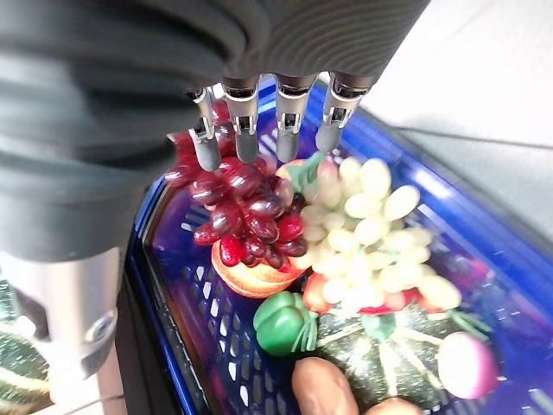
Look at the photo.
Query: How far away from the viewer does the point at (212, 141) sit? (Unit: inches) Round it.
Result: 6
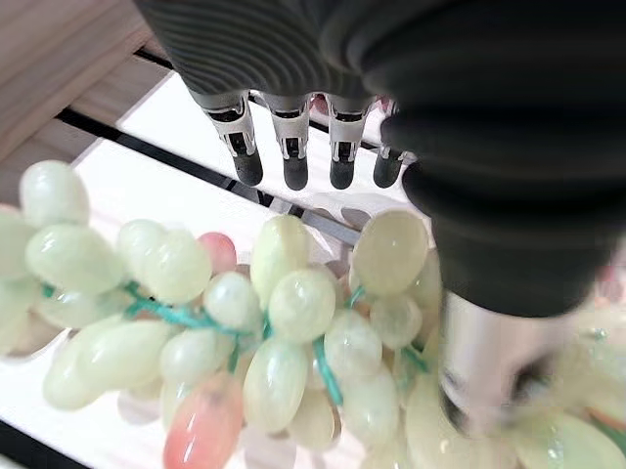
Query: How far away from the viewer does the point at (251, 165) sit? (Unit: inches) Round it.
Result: 6
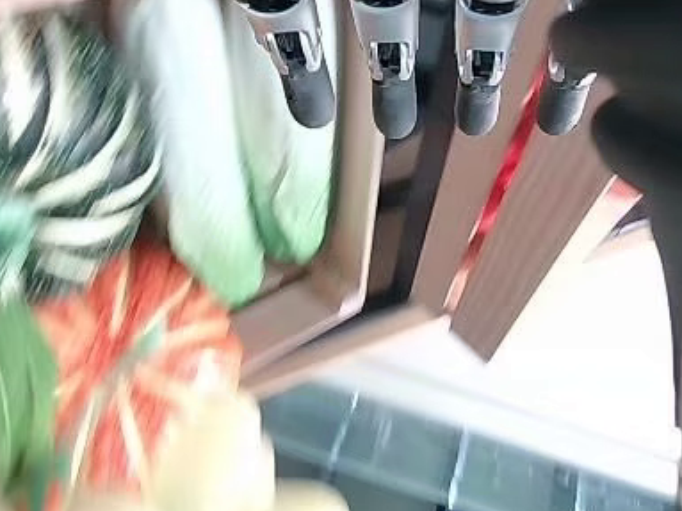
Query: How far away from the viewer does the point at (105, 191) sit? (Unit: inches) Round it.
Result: 13
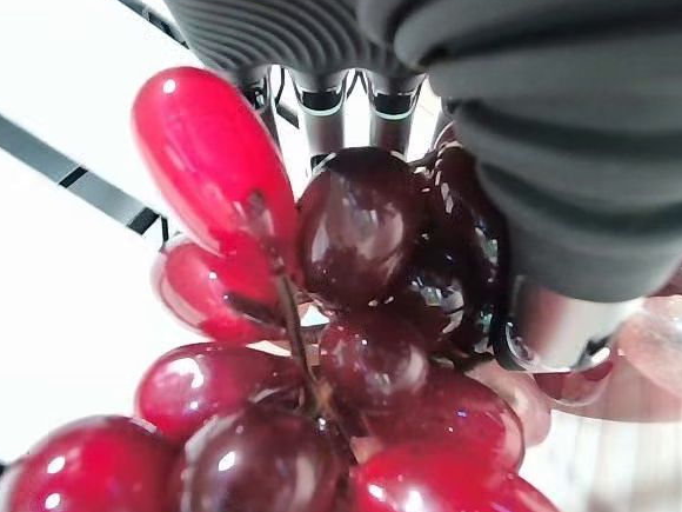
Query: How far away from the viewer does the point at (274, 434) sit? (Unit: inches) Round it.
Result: 3
